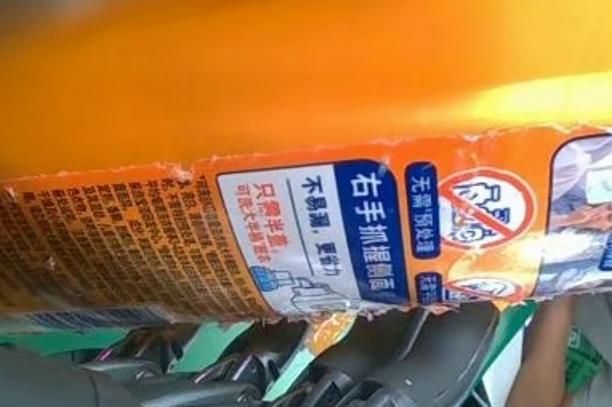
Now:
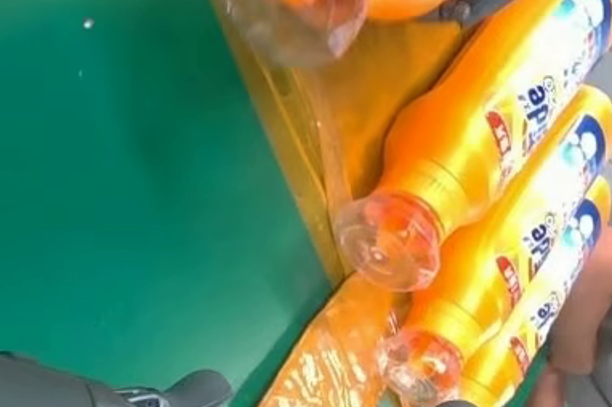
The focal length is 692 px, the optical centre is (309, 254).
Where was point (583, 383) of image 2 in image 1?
[596, 301]
